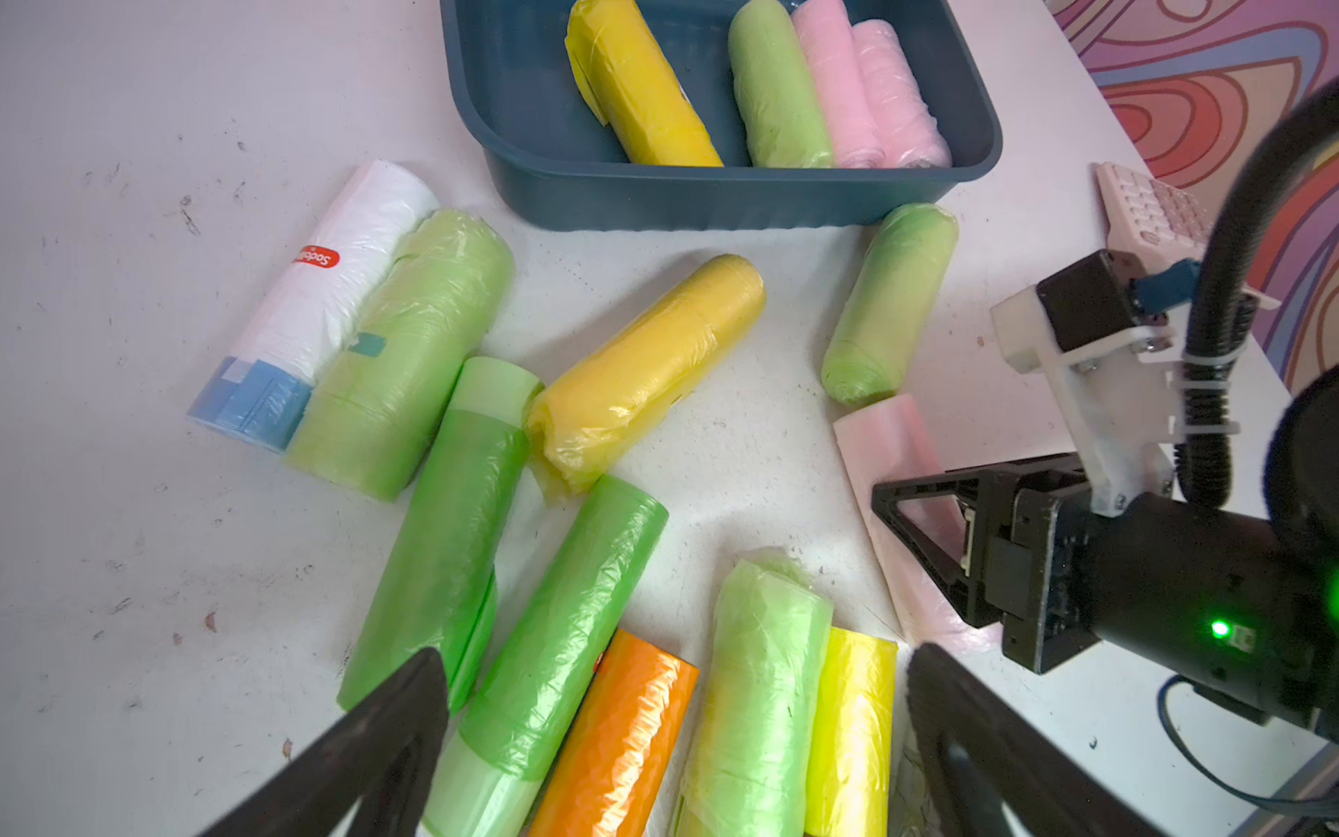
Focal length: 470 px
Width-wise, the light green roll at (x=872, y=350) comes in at 4.8 cm.
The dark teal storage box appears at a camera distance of 24.0 cm.
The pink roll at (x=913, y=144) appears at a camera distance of 33.9 cm.
